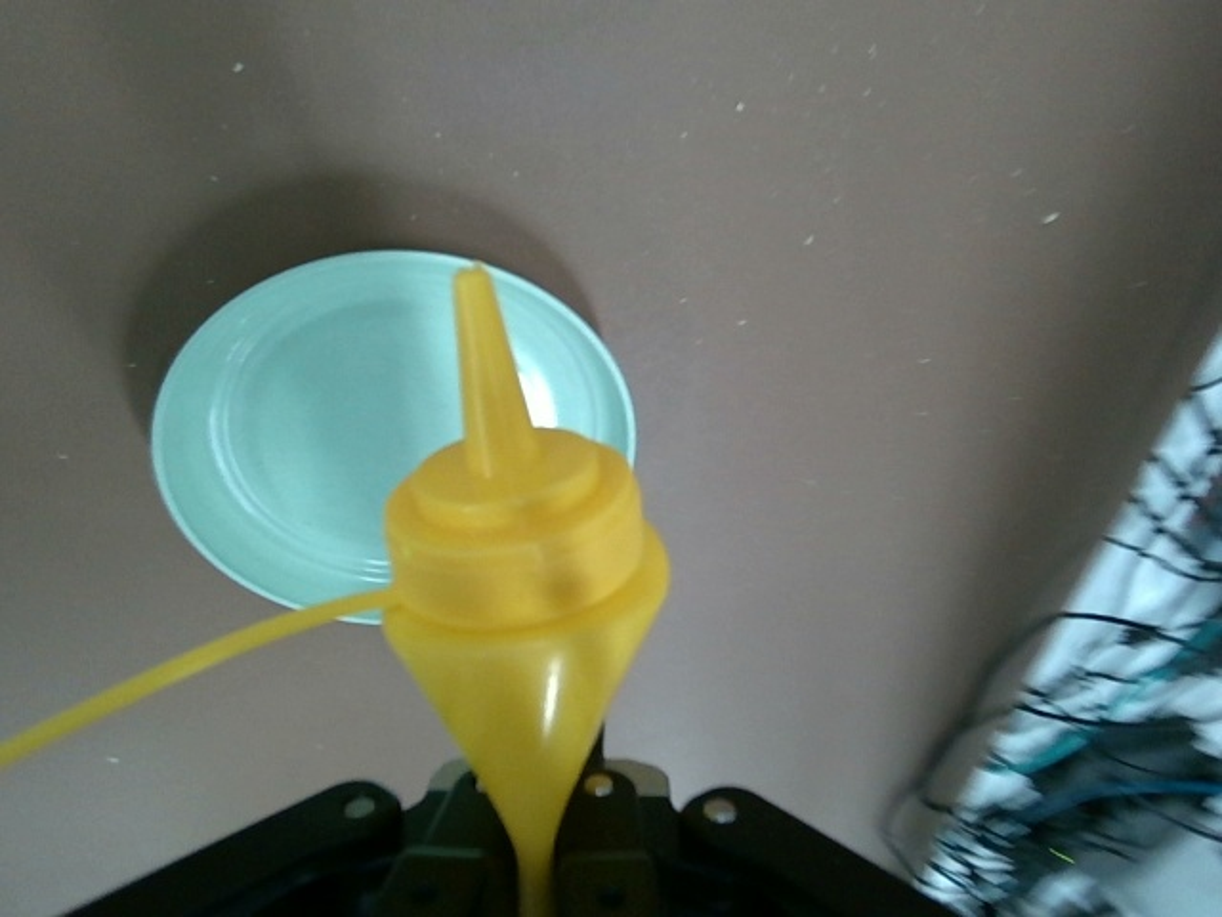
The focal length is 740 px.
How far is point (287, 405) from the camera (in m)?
0.312
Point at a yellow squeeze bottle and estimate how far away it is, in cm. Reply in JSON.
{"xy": [527, 558], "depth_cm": 10.4}
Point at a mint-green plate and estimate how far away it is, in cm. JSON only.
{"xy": [312, 392], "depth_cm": 31.1}
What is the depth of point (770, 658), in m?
0.526
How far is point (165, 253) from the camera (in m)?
0.269
